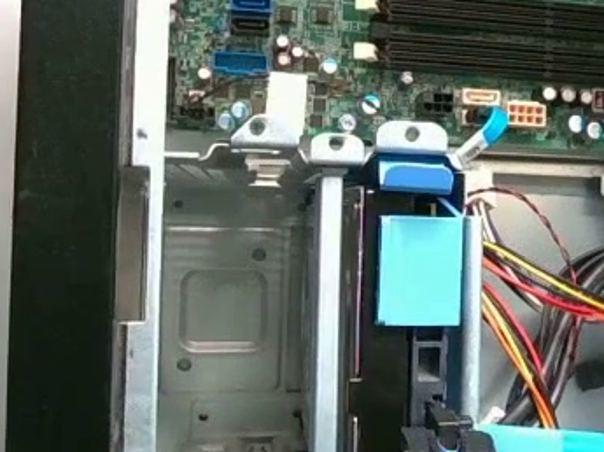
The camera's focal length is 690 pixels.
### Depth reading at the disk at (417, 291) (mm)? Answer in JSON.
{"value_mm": 163}

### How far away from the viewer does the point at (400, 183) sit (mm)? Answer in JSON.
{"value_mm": 158}

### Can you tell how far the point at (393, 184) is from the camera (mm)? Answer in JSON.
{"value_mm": 158}

